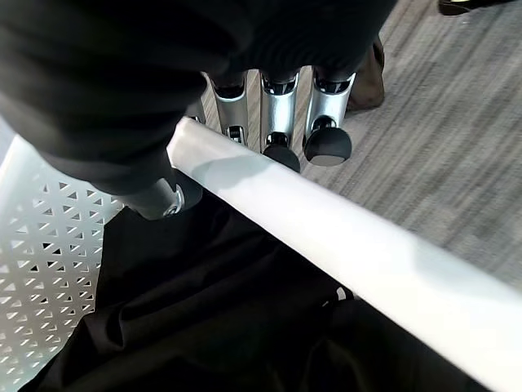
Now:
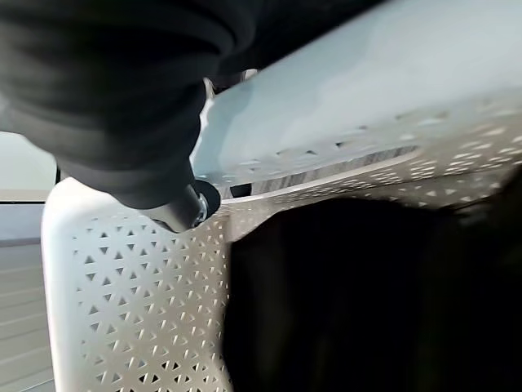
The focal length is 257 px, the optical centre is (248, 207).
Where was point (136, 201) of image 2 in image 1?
on the gripper
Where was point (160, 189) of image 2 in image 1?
on the gripper
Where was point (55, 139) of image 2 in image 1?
on the gripper
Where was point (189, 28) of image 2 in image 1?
on the gripper
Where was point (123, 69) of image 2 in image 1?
on the gripper
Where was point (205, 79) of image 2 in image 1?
on the gripper
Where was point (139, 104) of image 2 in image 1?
on the gripper
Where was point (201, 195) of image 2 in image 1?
on the gripper
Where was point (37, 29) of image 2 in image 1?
on the gripper
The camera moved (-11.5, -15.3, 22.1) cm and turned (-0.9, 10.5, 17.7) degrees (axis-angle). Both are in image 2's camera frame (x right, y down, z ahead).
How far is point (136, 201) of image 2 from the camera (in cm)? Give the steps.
In image 1: it moves with the camera, so can't triangulate
Depth ≈ 7.7 cm
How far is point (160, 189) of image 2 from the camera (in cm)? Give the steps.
In image 1: it moves with the camera, so can't triangulate
Depth ≈ 7.5 cm
